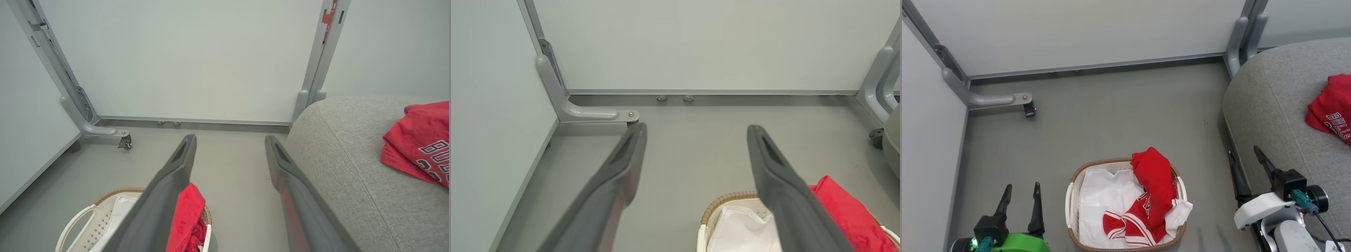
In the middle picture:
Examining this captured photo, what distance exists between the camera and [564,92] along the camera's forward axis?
0.768 meters

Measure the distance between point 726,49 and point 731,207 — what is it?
44.1 cm

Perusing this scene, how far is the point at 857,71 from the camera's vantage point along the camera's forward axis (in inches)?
28.85

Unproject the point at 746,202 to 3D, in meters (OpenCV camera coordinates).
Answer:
(0.123, 0.131, 0.429)

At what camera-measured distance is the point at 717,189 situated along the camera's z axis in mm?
607

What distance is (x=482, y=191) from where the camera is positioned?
0.409m

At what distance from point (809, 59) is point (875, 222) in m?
0.501

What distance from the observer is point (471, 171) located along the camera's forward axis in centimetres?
38.6

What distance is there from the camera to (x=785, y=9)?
61.1 cm

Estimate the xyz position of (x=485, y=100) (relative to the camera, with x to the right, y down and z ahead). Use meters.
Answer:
(-0.307, -0.041, 0.414)

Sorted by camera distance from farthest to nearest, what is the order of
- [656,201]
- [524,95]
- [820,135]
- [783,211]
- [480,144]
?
[820,135] → [656,201] → [524,95] → [480,144] → [783,211]

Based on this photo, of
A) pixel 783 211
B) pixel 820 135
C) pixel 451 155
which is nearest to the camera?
pixel 783 211

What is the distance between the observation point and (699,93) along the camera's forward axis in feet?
2.573

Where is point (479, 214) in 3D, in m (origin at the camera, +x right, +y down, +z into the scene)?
(-0.307, 0.140, 0.403)

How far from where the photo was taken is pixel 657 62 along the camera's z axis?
2.333 ft

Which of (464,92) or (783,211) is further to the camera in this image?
(464,92)

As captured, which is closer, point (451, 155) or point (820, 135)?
point (451, 155)

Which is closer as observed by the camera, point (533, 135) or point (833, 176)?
point (533, 135)

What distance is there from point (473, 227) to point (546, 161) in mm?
290

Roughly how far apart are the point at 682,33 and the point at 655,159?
1.119 ft

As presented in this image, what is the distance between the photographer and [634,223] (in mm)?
547

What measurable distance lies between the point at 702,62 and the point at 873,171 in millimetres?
552

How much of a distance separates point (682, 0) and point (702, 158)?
1.319 ft
